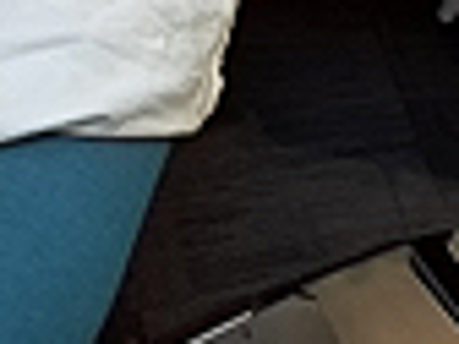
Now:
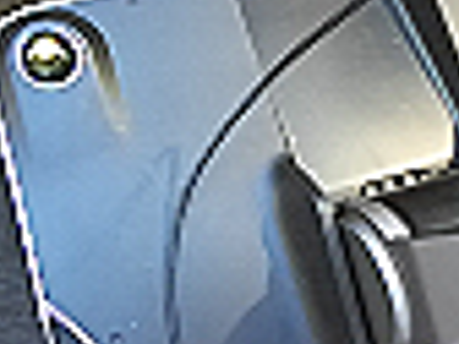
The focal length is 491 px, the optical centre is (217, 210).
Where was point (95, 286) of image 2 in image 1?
out of view
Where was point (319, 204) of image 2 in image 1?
out of view
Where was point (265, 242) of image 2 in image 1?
out of view
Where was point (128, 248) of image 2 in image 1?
out of view
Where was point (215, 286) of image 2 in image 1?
out of view
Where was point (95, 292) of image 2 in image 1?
out of view
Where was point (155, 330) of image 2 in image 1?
out of view
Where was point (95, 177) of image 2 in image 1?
out of view
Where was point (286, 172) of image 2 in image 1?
out of view
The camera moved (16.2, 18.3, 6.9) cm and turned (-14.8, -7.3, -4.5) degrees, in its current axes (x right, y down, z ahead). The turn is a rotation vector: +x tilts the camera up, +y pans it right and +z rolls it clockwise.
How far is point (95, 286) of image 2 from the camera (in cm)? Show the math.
Match in image 1: out of view, so can't triangulate
Depth by eye ≈ 38.1 cm
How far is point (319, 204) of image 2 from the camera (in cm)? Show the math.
Match in image 1: out of view, so can't triangulate
Depth by eye ≈ 37.7 cm
